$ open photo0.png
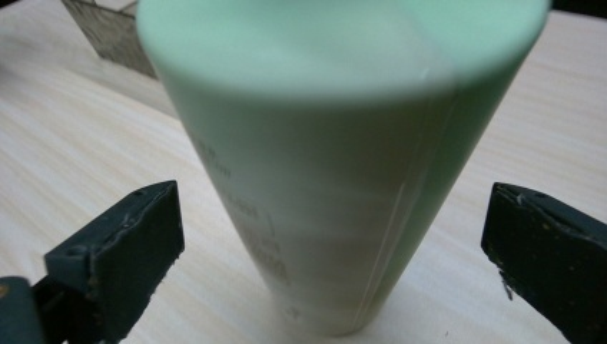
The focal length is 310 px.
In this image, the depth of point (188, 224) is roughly twenty-four centimetres.
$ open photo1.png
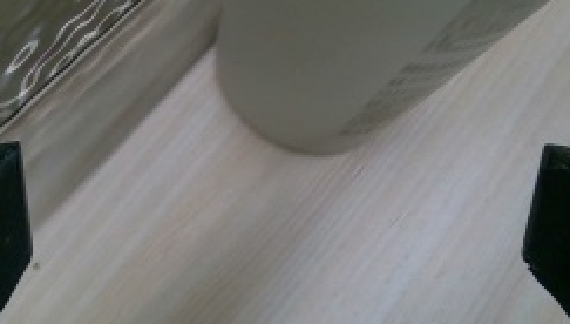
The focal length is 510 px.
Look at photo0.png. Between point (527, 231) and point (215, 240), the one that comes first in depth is point (527, 231).
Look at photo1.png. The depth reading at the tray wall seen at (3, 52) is fourteen centimetres.
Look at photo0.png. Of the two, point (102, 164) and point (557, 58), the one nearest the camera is point (102, 164).
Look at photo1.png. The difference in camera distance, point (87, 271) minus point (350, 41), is four centimetres.
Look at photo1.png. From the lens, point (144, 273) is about seventeen centimetres away.
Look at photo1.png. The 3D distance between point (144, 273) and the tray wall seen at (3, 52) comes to eight centimetres.
